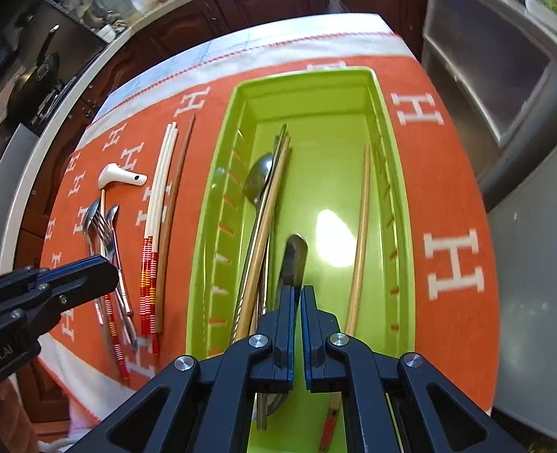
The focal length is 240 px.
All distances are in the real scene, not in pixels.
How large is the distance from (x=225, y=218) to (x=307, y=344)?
0.346 feet

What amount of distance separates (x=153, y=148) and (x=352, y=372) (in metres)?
0.304

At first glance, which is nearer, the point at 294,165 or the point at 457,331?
the point at 457,331

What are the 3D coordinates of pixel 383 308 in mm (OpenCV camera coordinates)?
(65, 51, 132)

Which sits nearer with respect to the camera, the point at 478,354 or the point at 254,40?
the point at 478,354

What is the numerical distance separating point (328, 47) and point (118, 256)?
0.361m

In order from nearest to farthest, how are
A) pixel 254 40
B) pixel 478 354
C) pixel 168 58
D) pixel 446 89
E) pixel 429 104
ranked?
pixel 478 354 < pixel 429 104 < pixel 254 40 < pixel 446 89 < pixel 168 58

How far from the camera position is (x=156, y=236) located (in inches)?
7.90

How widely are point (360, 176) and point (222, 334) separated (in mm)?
148

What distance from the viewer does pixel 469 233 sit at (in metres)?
0.132

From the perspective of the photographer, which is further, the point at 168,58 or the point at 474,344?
the point at 168,58

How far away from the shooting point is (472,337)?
4.24 inches

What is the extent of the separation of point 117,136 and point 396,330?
1.454ft

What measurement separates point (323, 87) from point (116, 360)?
32.2 cm

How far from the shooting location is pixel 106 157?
0.299 m

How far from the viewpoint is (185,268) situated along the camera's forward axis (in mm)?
185

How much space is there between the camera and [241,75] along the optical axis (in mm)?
264

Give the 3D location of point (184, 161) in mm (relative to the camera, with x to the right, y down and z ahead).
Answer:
(-99, -68, 230)

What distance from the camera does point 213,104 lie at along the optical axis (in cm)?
25.4

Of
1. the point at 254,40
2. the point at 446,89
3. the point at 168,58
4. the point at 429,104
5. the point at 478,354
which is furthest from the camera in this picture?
the point at 168,58

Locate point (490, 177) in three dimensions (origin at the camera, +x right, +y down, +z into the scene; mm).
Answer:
(555, -138, 431)

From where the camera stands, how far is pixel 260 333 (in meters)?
0.083

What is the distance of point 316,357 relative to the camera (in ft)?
0.234
